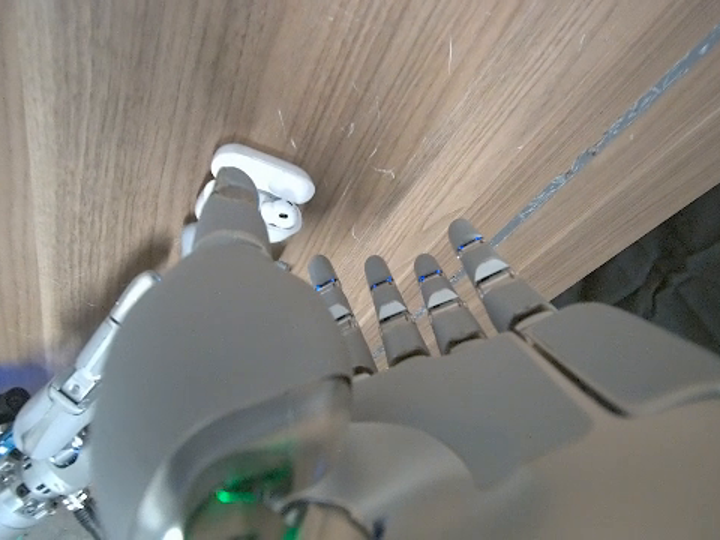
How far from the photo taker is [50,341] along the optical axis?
0.25 metres

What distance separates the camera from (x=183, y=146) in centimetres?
17.2

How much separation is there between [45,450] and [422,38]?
29.0cm

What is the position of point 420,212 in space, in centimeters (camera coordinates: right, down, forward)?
(4.9, -4.3, 27.7)

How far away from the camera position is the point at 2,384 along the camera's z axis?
0.27m

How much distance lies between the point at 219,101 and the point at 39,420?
0.18m

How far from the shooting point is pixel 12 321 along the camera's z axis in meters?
0.22

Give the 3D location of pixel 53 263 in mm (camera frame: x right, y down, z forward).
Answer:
(-188, -4, 196)

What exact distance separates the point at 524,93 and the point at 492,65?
38 mm

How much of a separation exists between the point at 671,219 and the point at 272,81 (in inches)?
21.53

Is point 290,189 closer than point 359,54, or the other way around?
point 359,54

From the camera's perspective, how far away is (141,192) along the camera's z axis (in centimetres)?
18.3

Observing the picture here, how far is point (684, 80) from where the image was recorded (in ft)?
0.87

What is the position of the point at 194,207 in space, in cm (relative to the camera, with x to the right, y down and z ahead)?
(-10.2, -3.5, 20.1)

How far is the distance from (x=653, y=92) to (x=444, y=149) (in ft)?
0.56

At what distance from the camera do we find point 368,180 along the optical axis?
23.3 centimetres

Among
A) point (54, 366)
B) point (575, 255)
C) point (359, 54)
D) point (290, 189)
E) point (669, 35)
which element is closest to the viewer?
point (359, 54)

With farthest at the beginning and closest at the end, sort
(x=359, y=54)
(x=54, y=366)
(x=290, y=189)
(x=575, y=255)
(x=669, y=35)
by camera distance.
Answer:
(x=575, y=255)
(x=54, y=366)
(x=669, y=35)
(x=290, y=189)
(x=359, y=54)

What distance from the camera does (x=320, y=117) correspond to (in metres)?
0.19

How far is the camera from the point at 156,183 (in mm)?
182

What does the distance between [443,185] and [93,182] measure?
8.81 inches

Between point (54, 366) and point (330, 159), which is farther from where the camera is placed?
point (54, 366)
